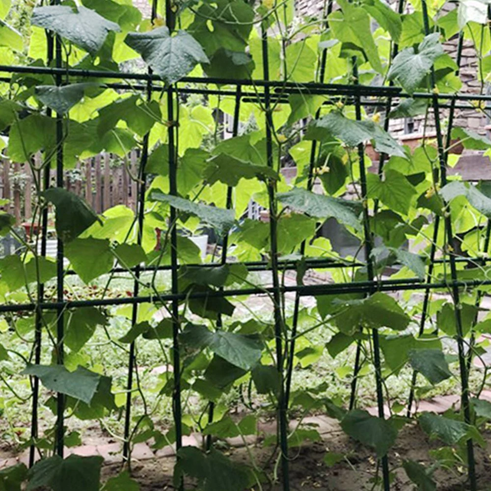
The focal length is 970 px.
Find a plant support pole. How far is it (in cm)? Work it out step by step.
Position in the image: (226, 244)
Edges: (208, 448), (238, 85)
Apparent size = √((238 - 208)² + (448 - 85)²) = 364 px
Real size ≈ 102.9 cm
Distance from the camera = focal length · real size / apparent size = 970 · 102.9 / 364 = 274.2 cm
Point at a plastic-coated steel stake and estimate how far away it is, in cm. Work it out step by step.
Position in the image: (40, 287)
Edges: (32, 464), (49, 34)
Apparent size = √((49 - 32)² + (464 - 34)²) = 430 px
Real size ≈ 113.4 cm
Distance from the camera = focal length · real size / apparent size = 970 · 113.4 / 430 = 255.8 cm
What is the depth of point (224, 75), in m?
2.53
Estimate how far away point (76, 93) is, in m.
2.29
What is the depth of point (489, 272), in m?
2.94
